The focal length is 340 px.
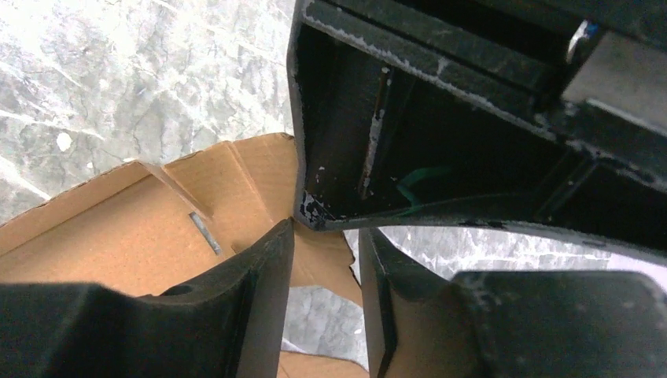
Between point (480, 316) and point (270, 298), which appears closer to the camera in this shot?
point (480, 316)

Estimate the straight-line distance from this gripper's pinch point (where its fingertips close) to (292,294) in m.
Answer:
0.11

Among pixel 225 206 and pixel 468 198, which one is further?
pixel 225 206

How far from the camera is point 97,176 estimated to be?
161 mm

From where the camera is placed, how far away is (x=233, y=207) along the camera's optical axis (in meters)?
0.20

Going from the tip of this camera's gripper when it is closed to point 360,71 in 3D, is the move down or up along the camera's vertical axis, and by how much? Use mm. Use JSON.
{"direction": "up", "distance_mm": 46}

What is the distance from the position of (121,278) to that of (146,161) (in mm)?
64

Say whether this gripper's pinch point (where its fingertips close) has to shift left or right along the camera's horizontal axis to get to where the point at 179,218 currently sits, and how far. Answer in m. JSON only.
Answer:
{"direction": "left", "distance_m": 0.083}

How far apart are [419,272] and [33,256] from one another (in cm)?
18.6

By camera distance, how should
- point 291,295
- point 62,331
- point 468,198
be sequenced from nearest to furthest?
point 62,331, point 468,198, point 291,295

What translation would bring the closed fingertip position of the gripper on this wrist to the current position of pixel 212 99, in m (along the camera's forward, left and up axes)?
(0.047, 0.067, 0.069)

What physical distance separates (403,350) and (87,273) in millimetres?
181

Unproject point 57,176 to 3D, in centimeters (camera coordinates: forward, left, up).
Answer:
(16.7, 14.0, 0.6)

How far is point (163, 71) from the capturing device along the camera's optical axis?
0.18m

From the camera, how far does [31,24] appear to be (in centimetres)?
15.6

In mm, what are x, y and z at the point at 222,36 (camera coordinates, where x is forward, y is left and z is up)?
(194, 67, 86)

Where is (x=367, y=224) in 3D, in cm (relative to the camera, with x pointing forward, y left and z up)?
(10.6, -0.9, -1.1)

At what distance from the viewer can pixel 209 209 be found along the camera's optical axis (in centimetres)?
19.1

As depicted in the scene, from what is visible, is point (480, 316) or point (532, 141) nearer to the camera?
point (480, 316)

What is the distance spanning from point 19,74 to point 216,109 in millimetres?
87

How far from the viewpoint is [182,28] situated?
7.24 inches

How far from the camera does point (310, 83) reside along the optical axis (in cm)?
8.3

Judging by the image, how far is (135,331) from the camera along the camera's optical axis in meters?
0.04

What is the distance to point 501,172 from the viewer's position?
74 mm

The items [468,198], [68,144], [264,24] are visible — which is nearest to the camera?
[468,198]
